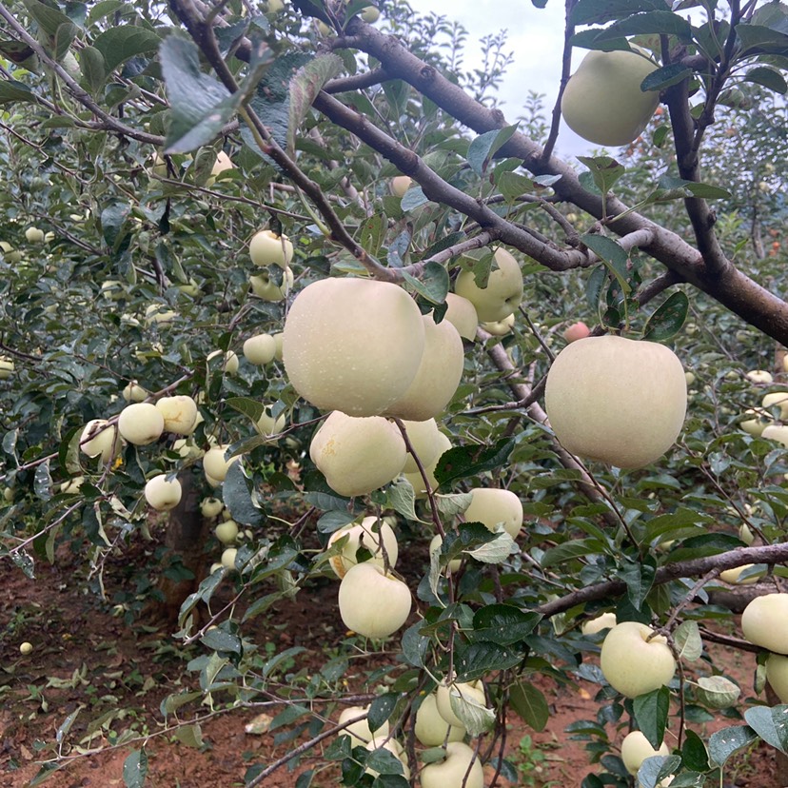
Query: Find the distance between the green apple at x=617, y=399 and the camera. [cm] Round it. Number only.
Result: 54
Query: Compute the depth of the green leaf at x=126, y=44 in camera coordinates. [cm] Round it. Number only.
Result: 64
Query: If you stretched a string from the spot at x=620, y=85 straight to the spot at x=709, y=544, how long would it be, in cm? Round it. Number only.
Result: 38
Query: Can you tell me which is farther away, the apple at x=353, y=344 or the spot at x=620, y=85?
Result: spot at x=620, y=85
Query: Report the depth value at the spot at x=709, y=544. [cm] Round it. Number only.
Result: 73
Query: camera to the spot at x=786, y=660 distance pls
[cm] Round it. Number only.
Result: 68
Query: Along the viewing direction, how far away is the spot at x=491, y=513, in cm? Round it. Number only.
Result: 77
